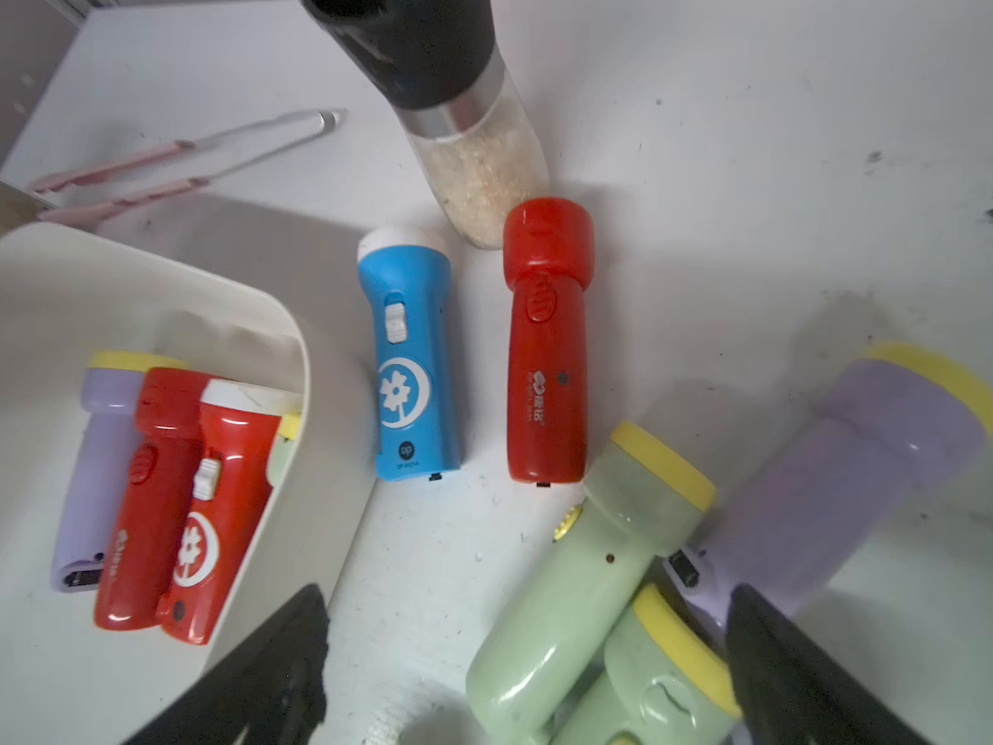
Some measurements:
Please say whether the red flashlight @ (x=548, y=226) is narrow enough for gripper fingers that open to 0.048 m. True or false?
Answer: true
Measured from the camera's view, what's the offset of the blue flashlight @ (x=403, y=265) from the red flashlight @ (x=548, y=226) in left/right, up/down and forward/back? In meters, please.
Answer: left: 0.070 m / down: 0.013 m / forward: 0.015 m
